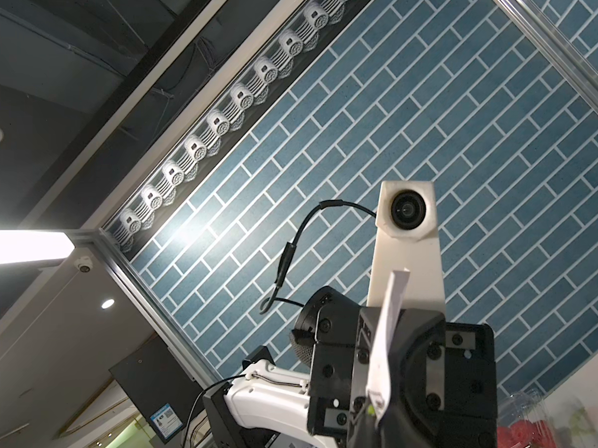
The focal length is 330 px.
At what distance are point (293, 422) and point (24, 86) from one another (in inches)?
94.46

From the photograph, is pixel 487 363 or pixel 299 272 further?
pixel 299 272

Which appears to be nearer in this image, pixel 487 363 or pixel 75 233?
pixel 487 363

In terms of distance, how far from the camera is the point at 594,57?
54.8cm

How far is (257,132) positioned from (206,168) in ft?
0.473

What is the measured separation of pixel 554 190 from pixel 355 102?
45.8 cm

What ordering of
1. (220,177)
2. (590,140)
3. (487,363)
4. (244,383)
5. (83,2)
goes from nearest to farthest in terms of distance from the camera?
1. (487,363)
2. (244,383)
3. (590,140)
4. (220,177)
5. (83,2)

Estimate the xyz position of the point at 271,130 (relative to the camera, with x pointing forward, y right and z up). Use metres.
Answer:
(0.790, -0.053, 0.194)

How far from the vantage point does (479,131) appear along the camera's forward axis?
0.650 metres

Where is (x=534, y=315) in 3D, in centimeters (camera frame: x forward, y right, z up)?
(61.8, 49.9, -18.2)

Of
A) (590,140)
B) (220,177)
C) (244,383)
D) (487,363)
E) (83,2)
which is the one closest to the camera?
(487,363)

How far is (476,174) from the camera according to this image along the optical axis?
65.4 centimetres

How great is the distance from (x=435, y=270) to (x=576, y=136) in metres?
0.678

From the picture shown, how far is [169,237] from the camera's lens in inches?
34.48

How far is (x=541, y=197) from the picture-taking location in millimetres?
613

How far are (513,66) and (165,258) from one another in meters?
0.878

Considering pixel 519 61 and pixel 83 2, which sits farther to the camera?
pixel 83 2

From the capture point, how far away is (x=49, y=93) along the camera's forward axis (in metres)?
2.228

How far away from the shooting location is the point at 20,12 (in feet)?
6.491

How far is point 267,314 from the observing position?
0.801 meters

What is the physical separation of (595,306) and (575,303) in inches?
1.56

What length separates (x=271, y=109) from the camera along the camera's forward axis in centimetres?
78.9

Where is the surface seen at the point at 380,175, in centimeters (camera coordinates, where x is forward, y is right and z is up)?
(71.4, 18.3, 9.8)
